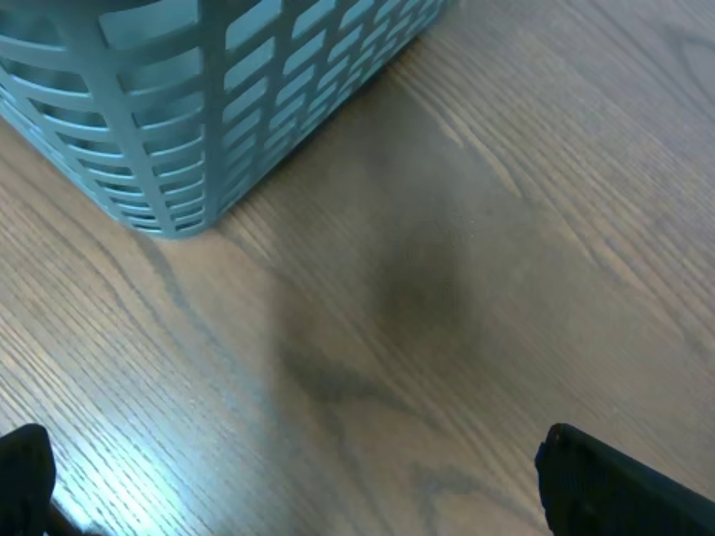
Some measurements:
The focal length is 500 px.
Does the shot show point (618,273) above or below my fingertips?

Above.

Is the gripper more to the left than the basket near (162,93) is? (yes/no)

No.

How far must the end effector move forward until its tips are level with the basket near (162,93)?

3.8 inches.

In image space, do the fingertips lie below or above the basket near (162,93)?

Below.

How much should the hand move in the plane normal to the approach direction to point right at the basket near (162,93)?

1.6 inches to the left; 2.2 inches up.

